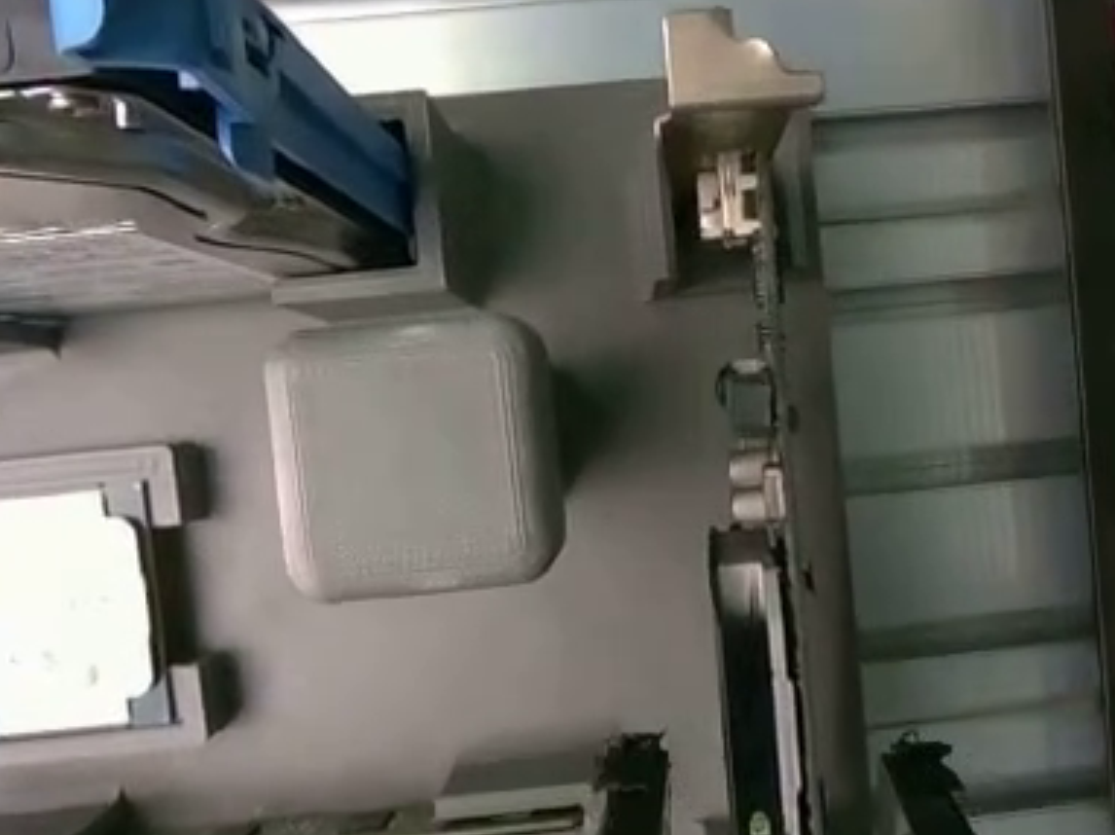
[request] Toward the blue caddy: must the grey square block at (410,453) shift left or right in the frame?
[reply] left
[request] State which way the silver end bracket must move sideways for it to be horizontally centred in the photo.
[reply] left
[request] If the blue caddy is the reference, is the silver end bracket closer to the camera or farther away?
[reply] farther
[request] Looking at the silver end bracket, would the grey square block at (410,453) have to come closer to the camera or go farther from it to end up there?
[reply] farther
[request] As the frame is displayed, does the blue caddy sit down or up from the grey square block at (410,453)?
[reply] up
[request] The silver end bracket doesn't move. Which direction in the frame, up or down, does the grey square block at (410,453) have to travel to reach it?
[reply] up
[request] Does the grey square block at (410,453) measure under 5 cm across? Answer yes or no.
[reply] yes
